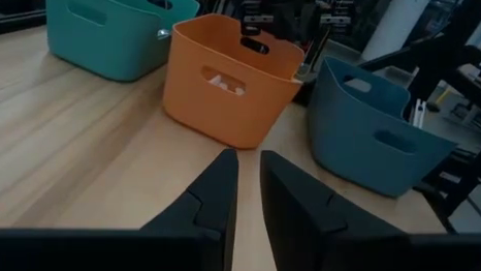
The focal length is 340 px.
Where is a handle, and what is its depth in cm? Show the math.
Position in the image: (384, 137)
Opposite edges: (376, 131), (415, 151)
Size in pixels = √((415 - 376)² + (151 - 131)²) = 44 px
Real size ≈ 5.9 cm
Depth = focal length × real size / size in pixels = 340 × 5.9 / 44 = 45.6 cm
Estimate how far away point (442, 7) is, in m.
4.557
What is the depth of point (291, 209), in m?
0.074
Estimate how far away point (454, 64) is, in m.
0.658
